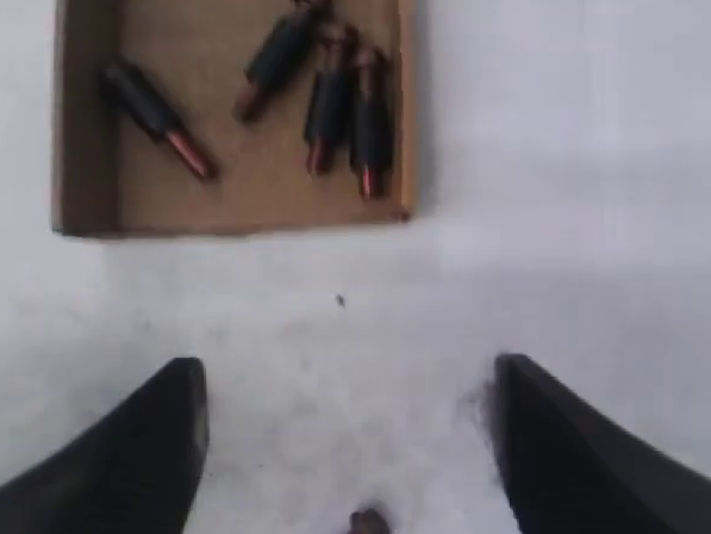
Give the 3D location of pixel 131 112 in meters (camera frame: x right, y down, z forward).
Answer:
(-0.108, -0.074, 0.279)

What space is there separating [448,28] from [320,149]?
9.0cm

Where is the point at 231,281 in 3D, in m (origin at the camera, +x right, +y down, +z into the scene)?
(-0.061, 0.007, 0.286)

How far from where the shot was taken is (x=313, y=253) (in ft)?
0.934

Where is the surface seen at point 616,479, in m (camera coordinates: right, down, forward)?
(0.033, 0.027, 0.076)

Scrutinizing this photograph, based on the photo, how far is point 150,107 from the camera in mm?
279

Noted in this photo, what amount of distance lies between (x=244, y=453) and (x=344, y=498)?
5.1cm

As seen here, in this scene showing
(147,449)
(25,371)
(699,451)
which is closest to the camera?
(147,449)

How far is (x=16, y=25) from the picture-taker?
30.6 centimetres

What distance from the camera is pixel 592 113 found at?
0.280m

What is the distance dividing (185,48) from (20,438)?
0.686 ft

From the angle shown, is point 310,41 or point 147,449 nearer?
point 147,449

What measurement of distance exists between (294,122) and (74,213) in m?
0.111

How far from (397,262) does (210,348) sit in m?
0.100

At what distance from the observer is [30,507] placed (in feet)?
0.225

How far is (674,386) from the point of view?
26.8 centimetres

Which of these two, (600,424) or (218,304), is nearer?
(600,424)

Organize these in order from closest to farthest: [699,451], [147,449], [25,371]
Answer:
[147,449]
[699,451]
[25,371]

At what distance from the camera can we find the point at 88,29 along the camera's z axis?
277 mm

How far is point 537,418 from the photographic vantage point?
0.322 ft

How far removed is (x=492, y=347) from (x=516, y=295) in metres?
0.027

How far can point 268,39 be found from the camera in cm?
28.1

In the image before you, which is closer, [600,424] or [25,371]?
[600,424]
